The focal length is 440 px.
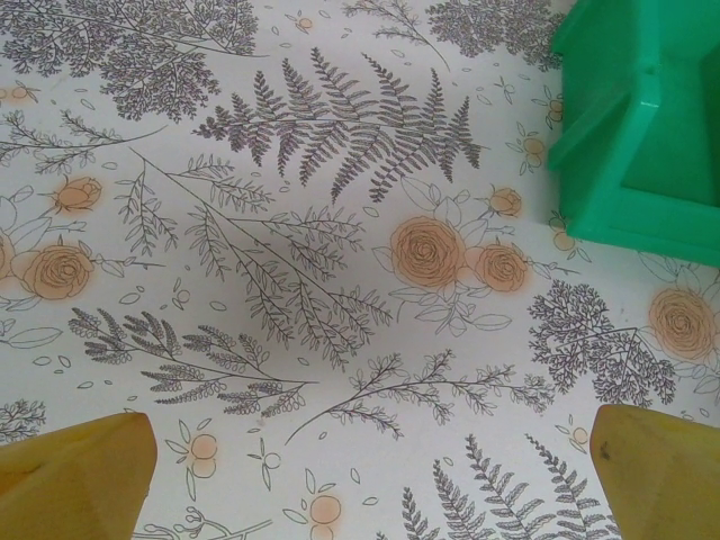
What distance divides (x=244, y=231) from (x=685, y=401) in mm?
243

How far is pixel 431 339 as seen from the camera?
0.707 ft

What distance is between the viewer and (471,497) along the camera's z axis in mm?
195

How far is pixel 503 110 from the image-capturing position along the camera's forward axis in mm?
266

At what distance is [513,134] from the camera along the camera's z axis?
0.860 feet

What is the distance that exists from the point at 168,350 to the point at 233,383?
33 mm

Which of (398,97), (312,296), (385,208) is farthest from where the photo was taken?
(398,97)

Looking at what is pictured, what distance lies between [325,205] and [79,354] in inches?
5.22

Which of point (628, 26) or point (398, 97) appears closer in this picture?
point (628, 26)

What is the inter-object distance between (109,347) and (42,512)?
144 millimetres

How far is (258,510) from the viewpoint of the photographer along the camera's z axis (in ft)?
0.596

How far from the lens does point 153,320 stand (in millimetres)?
199

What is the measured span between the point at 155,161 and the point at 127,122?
0.028 m

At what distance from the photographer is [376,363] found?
0.208 metres

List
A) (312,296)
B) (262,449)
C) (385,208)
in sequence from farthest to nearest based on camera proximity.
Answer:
(385,208)
(312,296)
(262,449)

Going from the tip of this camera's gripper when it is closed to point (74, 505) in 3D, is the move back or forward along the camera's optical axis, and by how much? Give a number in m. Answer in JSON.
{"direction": "back", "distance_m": 0.023}

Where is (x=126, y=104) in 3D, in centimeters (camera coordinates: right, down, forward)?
(-12.6, -8.9, 23.1)

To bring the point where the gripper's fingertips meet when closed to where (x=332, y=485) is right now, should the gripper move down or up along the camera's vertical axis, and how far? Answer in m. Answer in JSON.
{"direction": "down", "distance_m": 0.059}

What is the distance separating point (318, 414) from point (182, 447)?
0.193 feet

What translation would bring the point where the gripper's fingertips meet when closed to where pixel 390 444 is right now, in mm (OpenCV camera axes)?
(10, 44, 104)

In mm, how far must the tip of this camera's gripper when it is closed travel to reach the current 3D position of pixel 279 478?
114

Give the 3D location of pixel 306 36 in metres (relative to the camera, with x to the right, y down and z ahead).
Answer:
(-0.035, -0.141, 0.262)

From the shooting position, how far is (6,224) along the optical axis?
7.98 inches

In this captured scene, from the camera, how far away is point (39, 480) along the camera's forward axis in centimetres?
6.5

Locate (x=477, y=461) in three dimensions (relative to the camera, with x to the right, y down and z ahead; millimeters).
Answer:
(52, 88, 200)

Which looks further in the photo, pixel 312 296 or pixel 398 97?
pixel 398 97
